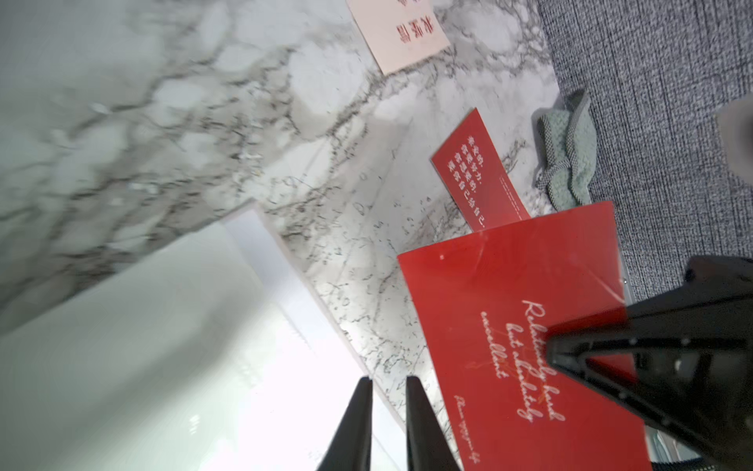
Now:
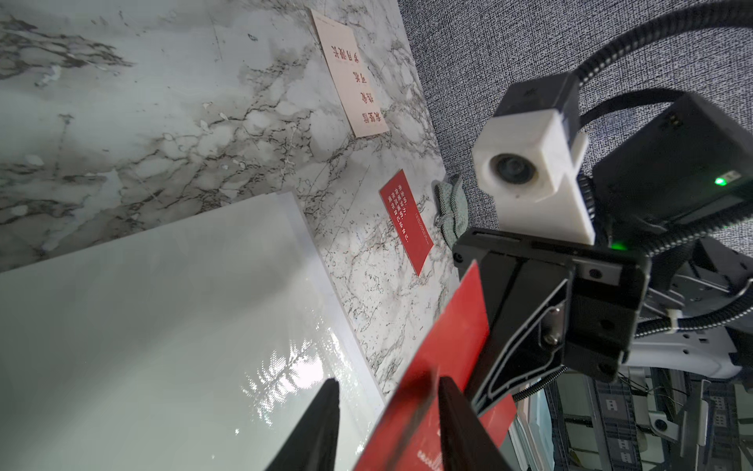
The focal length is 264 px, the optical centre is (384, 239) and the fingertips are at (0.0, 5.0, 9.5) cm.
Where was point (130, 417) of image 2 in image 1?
out of view
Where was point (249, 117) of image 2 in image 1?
[157, 96]
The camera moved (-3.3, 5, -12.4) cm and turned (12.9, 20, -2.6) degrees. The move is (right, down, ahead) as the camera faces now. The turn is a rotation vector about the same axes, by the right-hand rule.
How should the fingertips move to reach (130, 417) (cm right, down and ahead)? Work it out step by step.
In image 1: out of view, so can't triangulate
Depth by eye ~ 11.9 cm
Right of the camera ~ -11.6 cm
Down from the camera ~ 7.5 cm
Offset = (right, down, depth) - fingertips = (-11.6, 7.5, 11.9) - (0.0, 5.0, 9.5) = (-11.6, 2.5, 2.4) cm
Is that point where the fingertips would close? no
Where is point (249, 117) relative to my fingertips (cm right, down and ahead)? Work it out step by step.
In image 1: (157, 96)
Lens distortion: small
Corrected for the turn = (157, 96) rotated by (-12.9, -20, 2.6) degrees = (-20, 103)
Parallax in x = -20 - 249 = -269 px
Pixels from centre = -20 - 384 = -404 px
Depth = (focal length * move right - pixels from centre * move ahead) / parallax = (264 * (-3.3) - (-404) * (-12.4)) / (-269) = (-871.2 - 5009.6) / (-269) = -5880.8 / (-269) = 21.9 cm
Right of the camera ~ -11.3 cm
Down from the camera ~ -9.6 cm
Offset = (right, down, depth) - fingertips = (-11.3, -9.6, 21.9) - (0.0, 5.0, 9.5) = (-11.3, -14.6, 12.4) cm
Is that point where the fingertips would close? no
